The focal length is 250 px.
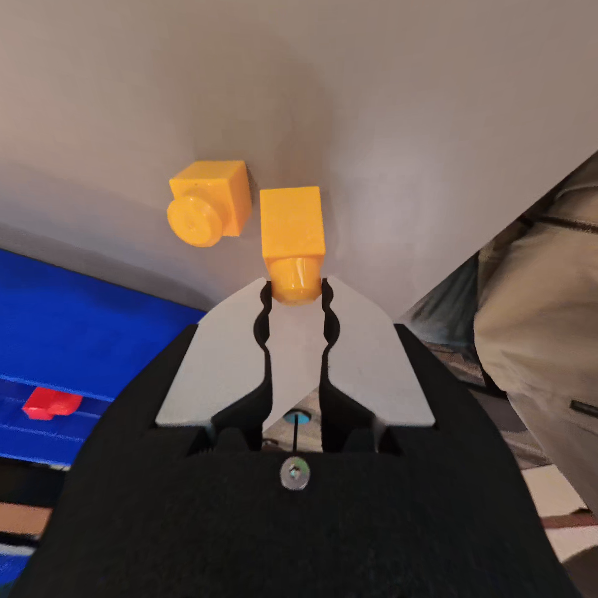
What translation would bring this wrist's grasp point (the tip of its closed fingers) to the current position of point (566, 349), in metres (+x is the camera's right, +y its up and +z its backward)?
(0.276, -0.062, -0.114)

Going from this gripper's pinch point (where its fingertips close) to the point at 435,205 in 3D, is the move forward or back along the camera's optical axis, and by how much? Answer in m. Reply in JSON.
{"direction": "forward", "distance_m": 0.021}

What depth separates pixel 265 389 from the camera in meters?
0.071

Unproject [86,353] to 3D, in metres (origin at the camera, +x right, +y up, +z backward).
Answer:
(-0.144, -0.037, -0.170)

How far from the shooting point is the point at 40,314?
0.585 feet

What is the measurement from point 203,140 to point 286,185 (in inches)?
2.13

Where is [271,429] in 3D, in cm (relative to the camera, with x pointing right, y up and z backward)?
(-25.5, -120.6, -231.7)

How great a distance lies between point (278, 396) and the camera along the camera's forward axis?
0.356 metres

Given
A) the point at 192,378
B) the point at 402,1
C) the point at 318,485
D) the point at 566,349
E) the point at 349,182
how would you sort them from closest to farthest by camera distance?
the point at 318,485 < the point at 192,378 < the point at 402,1 < the point at 349,182 < the point at 566,349

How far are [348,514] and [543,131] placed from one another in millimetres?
199

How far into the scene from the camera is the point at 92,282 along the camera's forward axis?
218mm

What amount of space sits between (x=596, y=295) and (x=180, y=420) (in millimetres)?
371

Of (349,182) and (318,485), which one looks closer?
(318,485)

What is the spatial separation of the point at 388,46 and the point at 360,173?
55mm

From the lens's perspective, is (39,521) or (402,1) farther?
(39,521)

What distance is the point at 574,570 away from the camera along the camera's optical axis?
0.181 m

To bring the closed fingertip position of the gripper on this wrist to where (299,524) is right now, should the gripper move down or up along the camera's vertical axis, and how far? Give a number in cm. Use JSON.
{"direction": "down", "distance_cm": 4.8}

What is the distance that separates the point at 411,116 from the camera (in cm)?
13.4

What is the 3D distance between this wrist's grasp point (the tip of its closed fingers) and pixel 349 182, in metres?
0.074

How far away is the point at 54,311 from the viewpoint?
0.184m

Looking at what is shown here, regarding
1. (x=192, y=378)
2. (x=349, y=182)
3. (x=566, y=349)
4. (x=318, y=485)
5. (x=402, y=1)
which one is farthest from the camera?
(x=566, y=349)

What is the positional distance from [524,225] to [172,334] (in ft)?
1.312

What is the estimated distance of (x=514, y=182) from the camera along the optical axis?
152 mm

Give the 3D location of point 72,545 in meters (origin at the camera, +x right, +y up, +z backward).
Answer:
(-0.039, -0.042, -0.043)

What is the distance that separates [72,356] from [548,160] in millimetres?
315

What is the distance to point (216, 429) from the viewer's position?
0.062 m

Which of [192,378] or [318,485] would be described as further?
[192,378]
